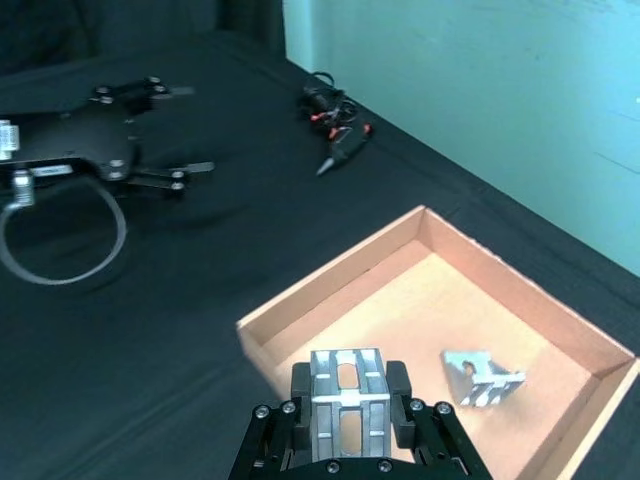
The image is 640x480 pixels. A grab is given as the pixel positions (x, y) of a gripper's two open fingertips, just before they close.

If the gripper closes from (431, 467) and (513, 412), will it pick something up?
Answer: No

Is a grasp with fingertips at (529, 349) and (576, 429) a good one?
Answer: No

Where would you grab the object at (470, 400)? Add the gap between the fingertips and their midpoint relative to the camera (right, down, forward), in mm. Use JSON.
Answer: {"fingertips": [[422, 372], [536, 395]], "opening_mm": 80, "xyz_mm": [113, 102, 277]}

